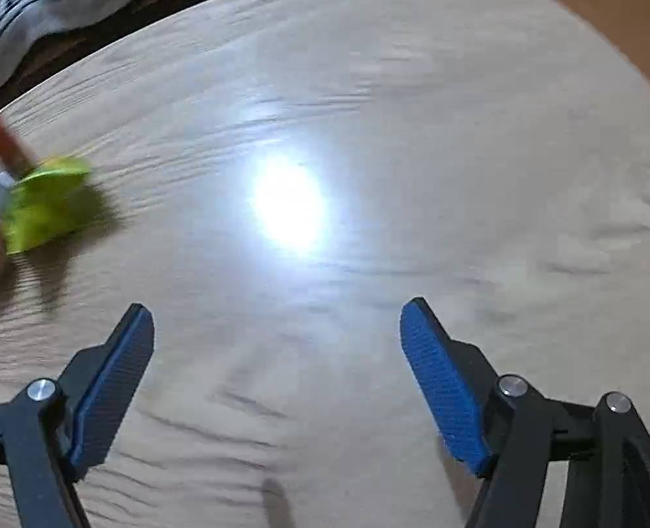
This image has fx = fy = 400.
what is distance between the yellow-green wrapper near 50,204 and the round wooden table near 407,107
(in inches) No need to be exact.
10 inches
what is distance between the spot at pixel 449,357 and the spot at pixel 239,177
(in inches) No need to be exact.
7 inches
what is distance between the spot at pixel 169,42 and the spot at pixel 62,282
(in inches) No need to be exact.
10 inches
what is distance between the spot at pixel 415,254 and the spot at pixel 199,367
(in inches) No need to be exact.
5 inches
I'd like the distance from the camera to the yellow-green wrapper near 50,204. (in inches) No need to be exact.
8 inches
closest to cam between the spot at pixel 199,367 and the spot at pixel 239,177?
the spot at pixel 199,367
